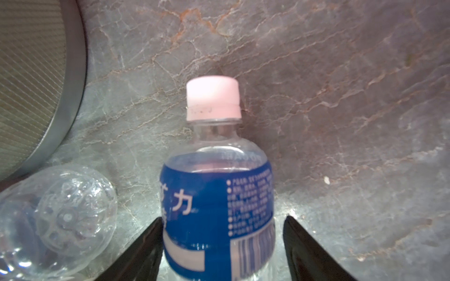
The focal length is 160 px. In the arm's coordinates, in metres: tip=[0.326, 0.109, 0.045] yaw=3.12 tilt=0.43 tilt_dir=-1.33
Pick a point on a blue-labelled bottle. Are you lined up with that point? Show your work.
Blue-labelled bottle: pixel (216, 194)
Where the gripper would land: (220, 226)
Offset right in the picture ≈ 0.001 m
Offset up in the picture ≈ 0.029 m
Picture right, in the arm's axes = (cos(yaw), sin(yaw)) = (cos(3.12), sin(3.12)) = (-1.000, 0.022)
Picture up, in the arm's axes = (-sin(yaw), cos(yaw)) = (-0.022, -1.000)
Move = offset right × picture right + offset up × picture up = 0.001 × (-1.000, 0.022) + 0.029 × (-0.022, -1.000) = (-0.002, -0.029) m
Goal = tip + move = (0.326, 0.109) + (-0.002, -0.029) = (0.324, 0.080) m
Length of the move = √((-0.002)² + (-0.029)²) = 0.029 m
Lined up (within 0.02 m)? 0.029 ≥ 0.02, so no
